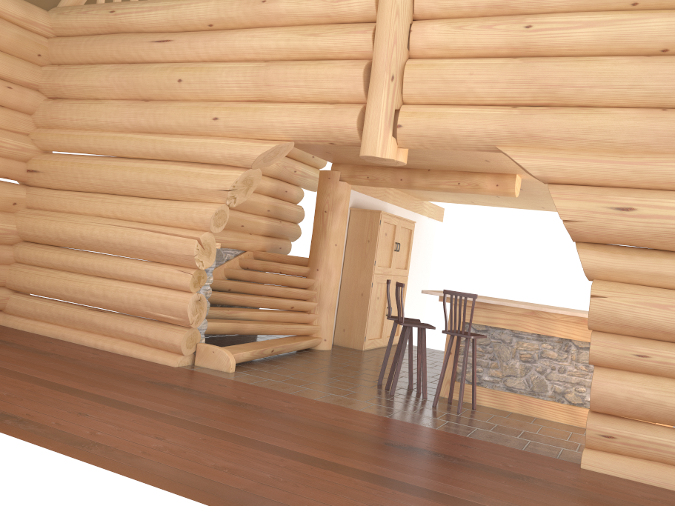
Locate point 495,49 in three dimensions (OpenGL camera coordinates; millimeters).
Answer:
(1544, 1995, -6450)

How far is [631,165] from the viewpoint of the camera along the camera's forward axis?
5.76 metres

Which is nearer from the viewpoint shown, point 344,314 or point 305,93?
point 305,93

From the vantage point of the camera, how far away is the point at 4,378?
6110 millimetres

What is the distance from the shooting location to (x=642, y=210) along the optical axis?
5.64m

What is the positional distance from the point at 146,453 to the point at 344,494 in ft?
4.64

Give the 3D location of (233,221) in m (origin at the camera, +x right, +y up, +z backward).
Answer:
(-1.65, 0.51, -10.39)

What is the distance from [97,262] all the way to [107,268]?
20 centimetres

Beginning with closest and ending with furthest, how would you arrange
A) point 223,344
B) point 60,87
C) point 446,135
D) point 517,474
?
point 517,474, point 446,135, point 60,87, point 223,344

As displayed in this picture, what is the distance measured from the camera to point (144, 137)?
821 cm

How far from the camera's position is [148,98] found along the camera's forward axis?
8.32 metres

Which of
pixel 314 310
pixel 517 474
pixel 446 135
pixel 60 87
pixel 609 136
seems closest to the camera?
pixel 517 474

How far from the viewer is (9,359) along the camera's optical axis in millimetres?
6913

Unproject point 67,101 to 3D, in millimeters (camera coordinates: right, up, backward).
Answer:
(-3660, 2045, -8828)

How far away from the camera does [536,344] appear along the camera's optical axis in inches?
302

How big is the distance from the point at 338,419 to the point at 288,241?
6205 millimetres

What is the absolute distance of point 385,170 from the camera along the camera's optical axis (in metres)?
10.3

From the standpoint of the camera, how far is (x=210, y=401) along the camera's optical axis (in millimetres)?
6286

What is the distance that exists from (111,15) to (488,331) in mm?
6287

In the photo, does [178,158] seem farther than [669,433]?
Yes

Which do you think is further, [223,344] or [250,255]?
[250,255]

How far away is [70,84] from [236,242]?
3.40 m

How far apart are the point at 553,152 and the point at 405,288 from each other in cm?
688
